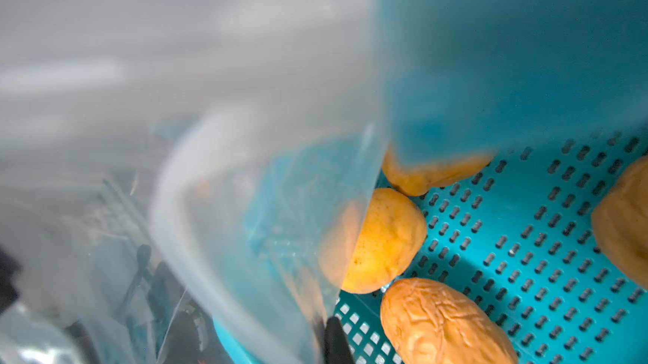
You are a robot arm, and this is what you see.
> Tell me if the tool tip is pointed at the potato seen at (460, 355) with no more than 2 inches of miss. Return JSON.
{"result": false}
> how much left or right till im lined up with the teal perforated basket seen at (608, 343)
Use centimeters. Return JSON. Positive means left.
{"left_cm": -17.5}
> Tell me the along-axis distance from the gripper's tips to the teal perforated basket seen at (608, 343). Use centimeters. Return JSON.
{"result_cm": 3.9}
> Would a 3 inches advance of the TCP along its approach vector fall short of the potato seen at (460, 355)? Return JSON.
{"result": false}
